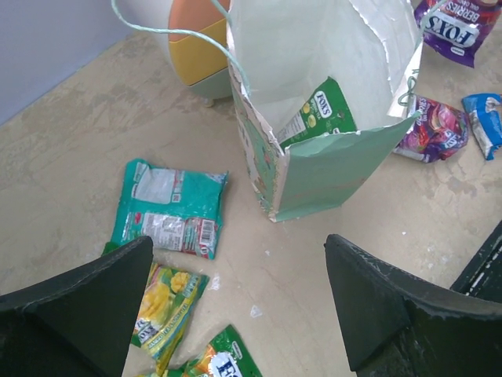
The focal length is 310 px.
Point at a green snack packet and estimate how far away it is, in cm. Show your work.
Position in the image: (325, 114)
Edge pixels: (286, 125), (346, 102)
Apparent span = √((346 - 286)² + (125 - 102)²) = 64 px
Physical span ≈ 9.2 cm
Depth = focal length × physical span / apparent span = 310 × 9.2 / 64 = 44.6 cm
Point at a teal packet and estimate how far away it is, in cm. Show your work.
Position in the image: (171, 206)
Edge pixels: (119, 200), (221, 216)
Apparent span = √((221 - 119)² + (216 - 200)²) = 103 px
Physical span ≈ 15.2 cm
Depth = focal length × physical span / apparent span = 310 × 15.2 / 103 = 45.7 cm
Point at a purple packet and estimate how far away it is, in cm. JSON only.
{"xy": [438, 133], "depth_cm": 45.7}
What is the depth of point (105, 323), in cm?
10.0
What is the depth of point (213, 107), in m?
0.531
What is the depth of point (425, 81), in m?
0.550
